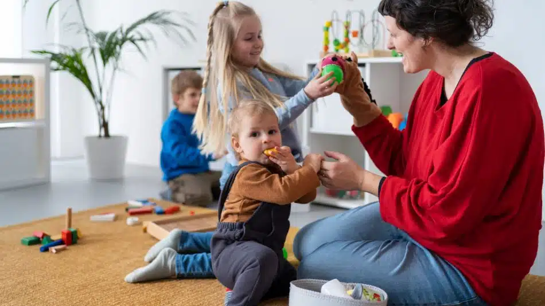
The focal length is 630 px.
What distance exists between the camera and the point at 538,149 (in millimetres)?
1442

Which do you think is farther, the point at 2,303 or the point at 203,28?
the point at 203,28

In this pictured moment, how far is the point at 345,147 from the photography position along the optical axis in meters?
3.66

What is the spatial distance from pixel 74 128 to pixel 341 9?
2.88 m

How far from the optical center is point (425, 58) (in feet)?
5.05

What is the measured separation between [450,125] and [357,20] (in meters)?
2.18

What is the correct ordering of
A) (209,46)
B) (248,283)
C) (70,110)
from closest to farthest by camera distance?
1. (248,283)
2. (209,46)
3. (70,110)

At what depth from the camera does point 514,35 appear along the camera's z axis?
2.99 m

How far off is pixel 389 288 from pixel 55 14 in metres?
4.43

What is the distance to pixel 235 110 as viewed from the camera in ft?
5.96

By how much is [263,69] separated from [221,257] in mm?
817

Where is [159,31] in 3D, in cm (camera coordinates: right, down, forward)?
(-86, -92, 478)

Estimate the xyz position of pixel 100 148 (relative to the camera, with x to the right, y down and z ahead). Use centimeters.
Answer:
(-114, -3, 420)

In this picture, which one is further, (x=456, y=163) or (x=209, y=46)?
(x=209, y=46)

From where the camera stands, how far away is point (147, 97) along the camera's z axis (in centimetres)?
495

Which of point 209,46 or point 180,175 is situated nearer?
point 209,46

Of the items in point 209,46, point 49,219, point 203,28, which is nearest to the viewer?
point 209,46

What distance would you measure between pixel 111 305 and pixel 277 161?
632mm

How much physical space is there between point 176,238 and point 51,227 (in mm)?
844

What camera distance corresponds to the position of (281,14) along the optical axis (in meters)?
3.96

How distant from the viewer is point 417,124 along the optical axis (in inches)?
67.7

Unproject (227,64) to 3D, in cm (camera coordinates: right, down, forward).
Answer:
(-16, -31, 220)

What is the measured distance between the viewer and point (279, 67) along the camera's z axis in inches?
152
